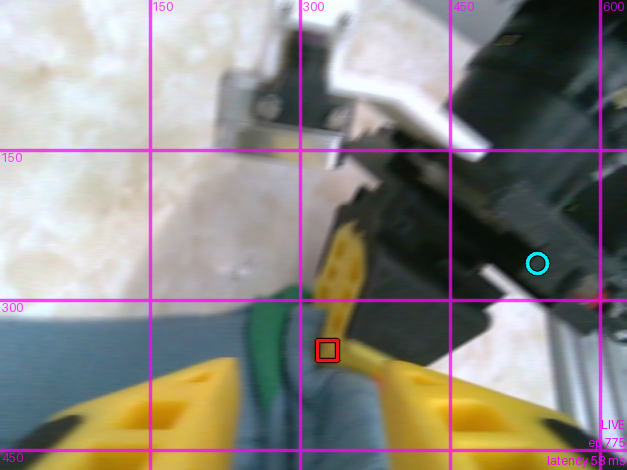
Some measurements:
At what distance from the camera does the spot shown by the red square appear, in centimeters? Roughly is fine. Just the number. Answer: 15
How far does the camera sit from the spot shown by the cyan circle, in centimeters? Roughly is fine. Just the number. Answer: 11
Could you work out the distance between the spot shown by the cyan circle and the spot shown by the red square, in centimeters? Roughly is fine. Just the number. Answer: 8
